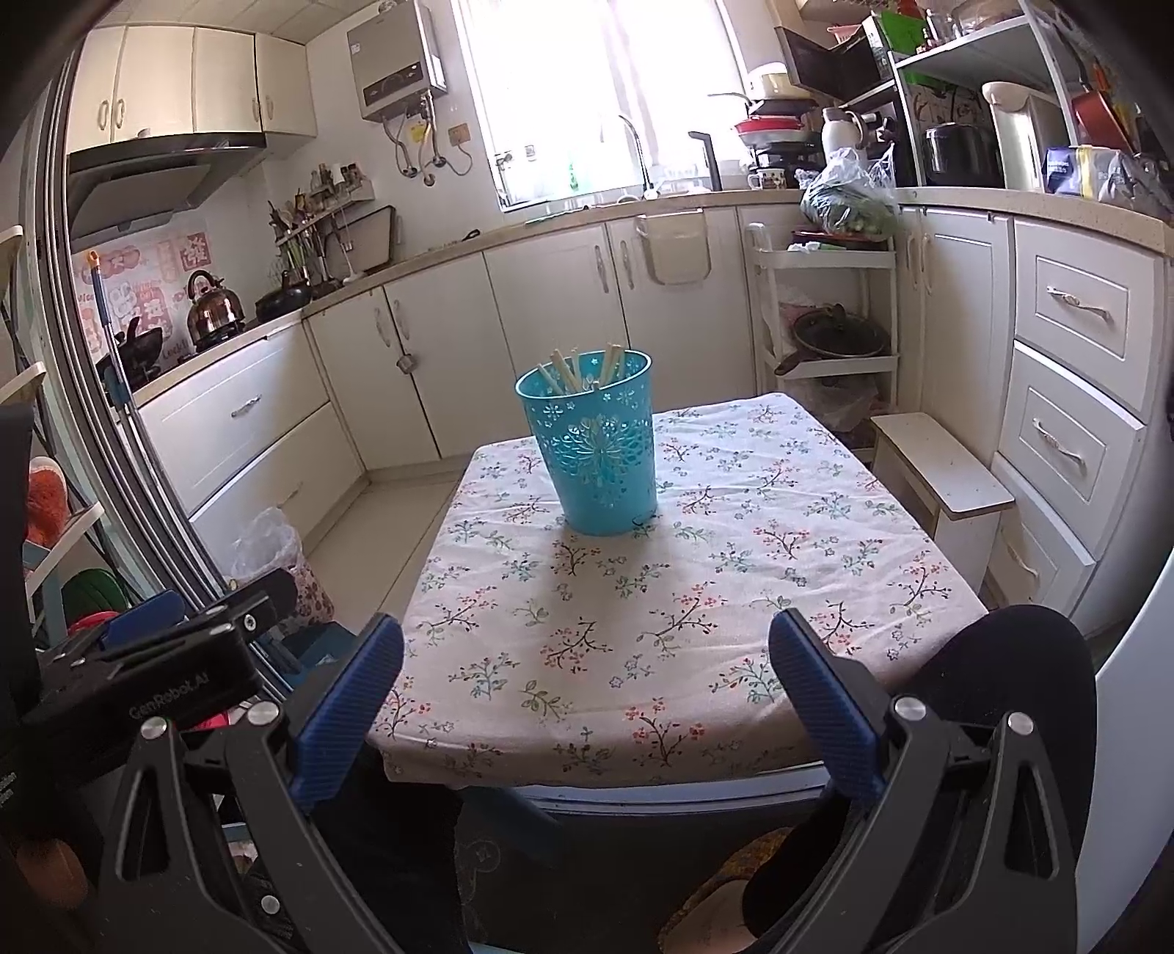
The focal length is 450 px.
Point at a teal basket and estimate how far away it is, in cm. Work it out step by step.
Position in the image: (593, 439)
Opposite edges: (543, 457), (652, 436)
Apparent size = sqrt((652 - 543)^2 + (457 - 436)^2) = 111 px
Actual size ≈ 10.5 cm
Depth = focal length * actual size / apparent size = 450 * 10.5 / 111 = 42.6 cm
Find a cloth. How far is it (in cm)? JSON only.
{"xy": [564, 657], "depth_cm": 33.0}
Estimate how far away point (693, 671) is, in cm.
29.3
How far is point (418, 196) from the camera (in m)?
1.505
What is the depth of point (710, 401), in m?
1.345
